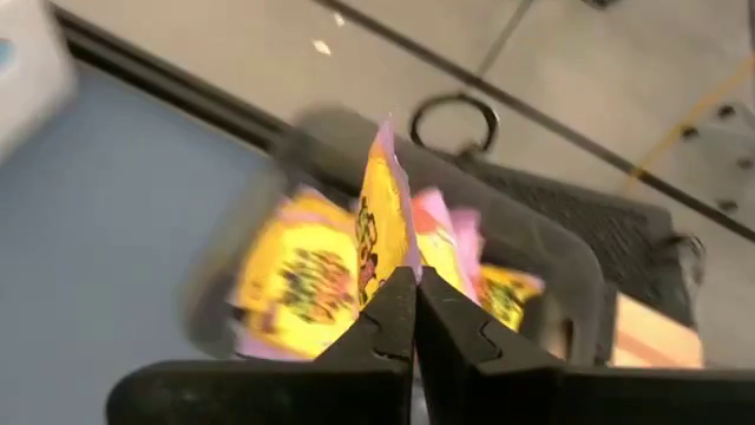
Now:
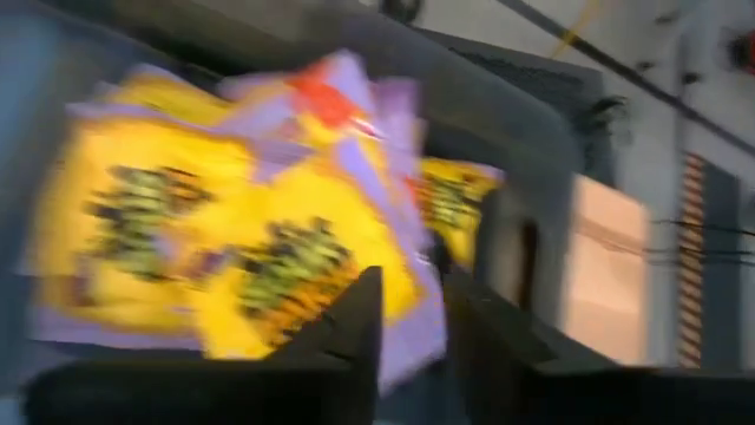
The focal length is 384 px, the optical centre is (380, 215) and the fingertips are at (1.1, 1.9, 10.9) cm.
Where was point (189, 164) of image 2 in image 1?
[338, 251]
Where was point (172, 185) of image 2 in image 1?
[328, 263]
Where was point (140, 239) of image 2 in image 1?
[306, 294]
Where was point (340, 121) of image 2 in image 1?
[429, 232]
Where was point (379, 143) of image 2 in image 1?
[453, 249]
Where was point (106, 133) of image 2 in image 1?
[293, 228]
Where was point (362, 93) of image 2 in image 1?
[444, 216]
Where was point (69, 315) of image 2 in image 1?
[258, 339]
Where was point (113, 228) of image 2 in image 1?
[292, 286]
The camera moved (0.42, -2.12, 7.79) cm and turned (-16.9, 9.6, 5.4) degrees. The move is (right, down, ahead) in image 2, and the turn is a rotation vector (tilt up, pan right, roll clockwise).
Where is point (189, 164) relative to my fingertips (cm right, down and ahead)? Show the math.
Match in image 1: (338, 251)
Lens distortion: small
With the camera's turn undone = (338, 251) rotated by (16.9, -9.6, -5.4) degrees = (268, 143)
Disparity in x = 268 - 189 = 79 px
Pixels from centre = 268 - 380 = -112 px
Depth = (focal length * move right - pixels from centre * move ahead) / disparity = (384 * 0.42 - (-112) * 7.79) / 79 = (161.28 - (-872.48)) / 79 = 1033.76 / 79 = 13.1 cm
Right of the camera = (x - centre x) * depth / focal length = (189 - 380) * 13.1 / 384 = -6.5 cm
Down from the camera = (y - centre y) * depth / focal length = (164 - 215) * 13.1 / 384 = -1.7 cm
From the fingertips = (right, down, depth) - fingertips = (-6.5, -1.7, 13.1) - (1.1, 1.9, 10.9) = (-7.6, -3.6, 2.2) cm
Between the fingers? no
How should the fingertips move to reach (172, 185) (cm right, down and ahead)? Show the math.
Match in image 1: (328, 263)
Lens distortion: small
With the camera's turn undone = (328, 263) rotated by (16.9, -9.6, -5.4) degrees = (259, 157)
Disparity in x = 259 - 172 = 87 px
Pixels from centre = 259 - 380 = -121 px
Depth = (focal length * move right - pixels from centre * move ahead) / disparity = (384 * 0.42 - (-121) * 7.79) / 87 = (161.28 - (-942.59)) / 87 = 1103.87 / 87 = 12.7 cm
Right of the camera = (x - centre x) * depth / focal length = (172 - 380) * 12.7 / 384 = -6.9 cm
Down from the camera = (y - centre y) * depth / focal length = (185 - 215) * 12.7 / 384 = -1.0 cm
From the fingertips = (right, down, depth) - fingertips = (-6.9, -1.0, 12.7) - (1.1, 1.9, 10.9) = (-8.0, -2.9, 1.8) cm
Between the fingers? no
